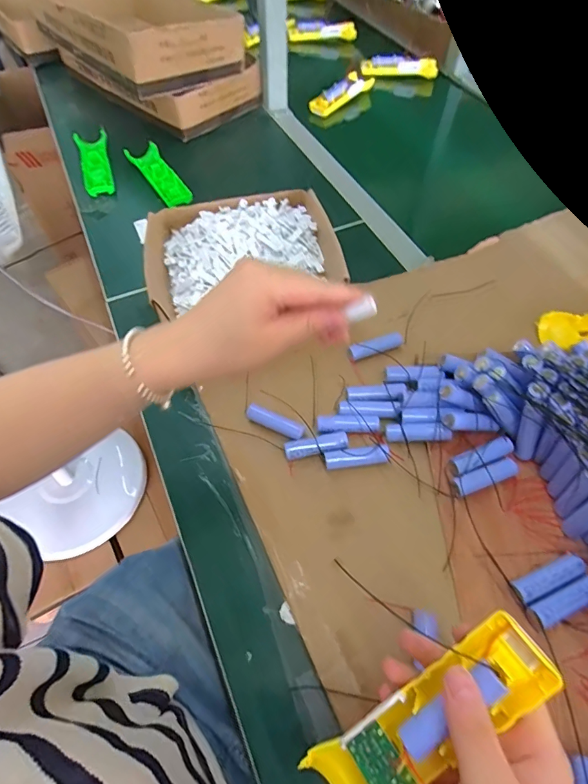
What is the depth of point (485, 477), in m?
0.421
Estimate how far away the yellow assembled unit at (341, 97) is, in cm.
91.2
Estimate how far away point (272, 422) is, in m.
0.470
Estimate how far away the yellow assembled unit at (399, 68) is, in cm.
97.9
